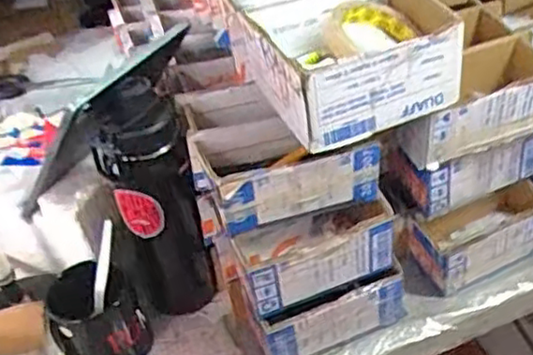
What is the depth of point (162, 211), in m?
0.632
